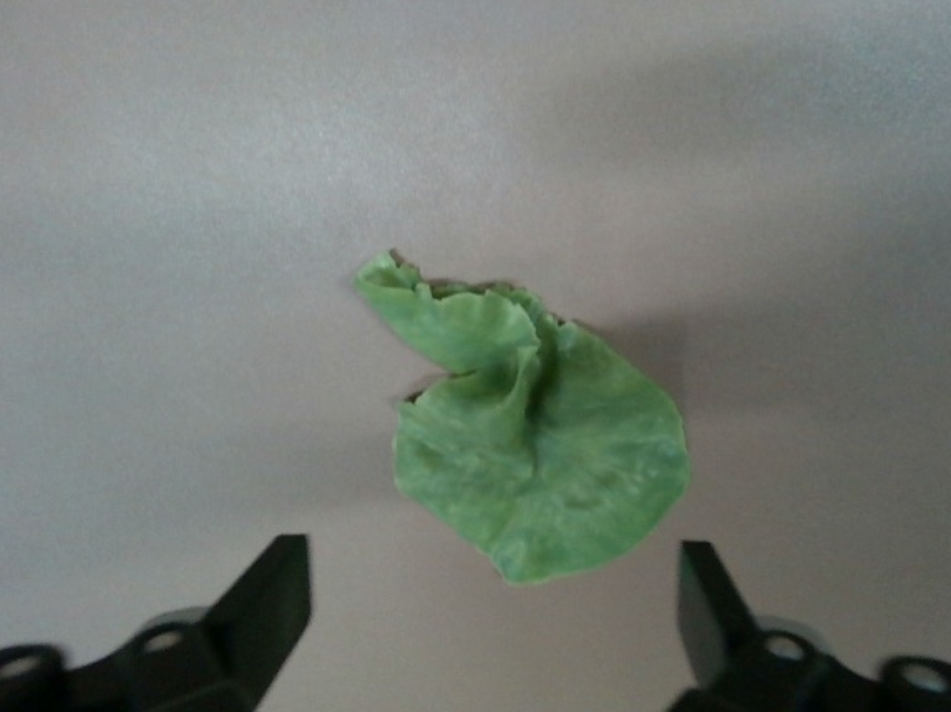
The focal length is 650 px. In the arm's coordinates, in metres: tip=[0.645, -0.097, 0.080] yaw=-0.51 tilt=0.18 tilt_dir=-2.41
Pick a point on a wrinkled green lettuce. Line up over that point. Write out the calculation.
Wrinkled green lettuce: at (548, 448)
Spot straight below the gripper: (520, 447)
Error right in the image ≈ 0.010 m
Error up in the image ≈ -0.004 m
Image right, in the arm's axes = (cos(yaw), sin(yaw)) = (cos(-0.51), sin(-0.51)) = (0.873, -0.488)
Image up, in the arm's axes = (-sin(yaw), cos(yaw)) = (0.488, 0.873)
Move = error right · image right + error up · image up = 0.010 · (0.873, -0.488) + (-0.004) · (0.488, 0.873) = (0.007, -0.008) m
New position = tip + move = (0.645, -0.097) + (0.007, -0.008) = (0.652, -0.105) m
Distance to move = √(0.007² + (-0.008)²) = 0.011 m
Lined up before moving (within 0.02 m)? 0.011 < 0.02, so yes
